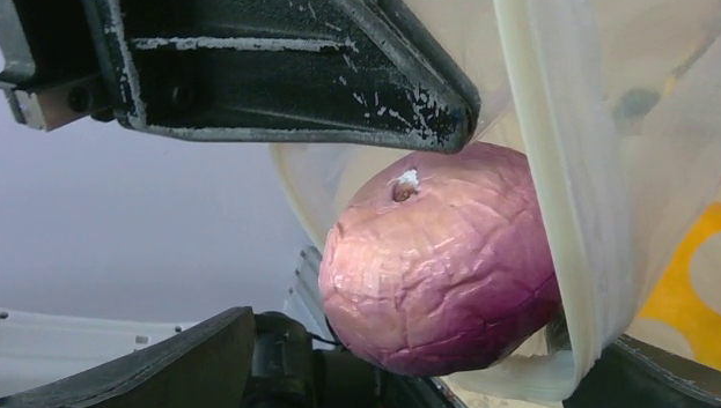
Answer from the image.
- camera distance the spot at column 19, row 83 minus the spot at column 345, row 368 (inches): -13
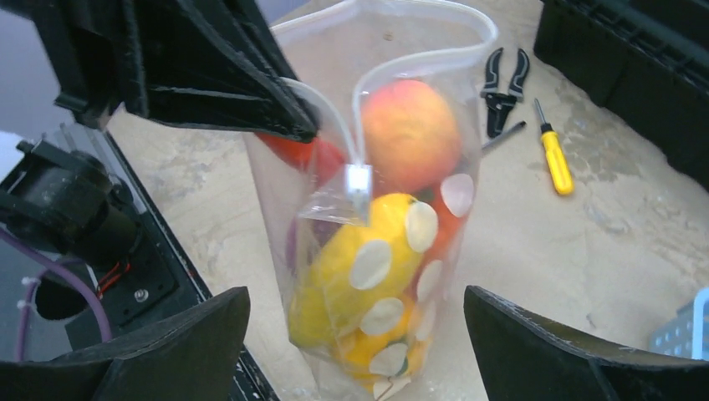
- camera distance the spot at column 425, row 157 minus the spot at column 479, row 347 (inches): 3
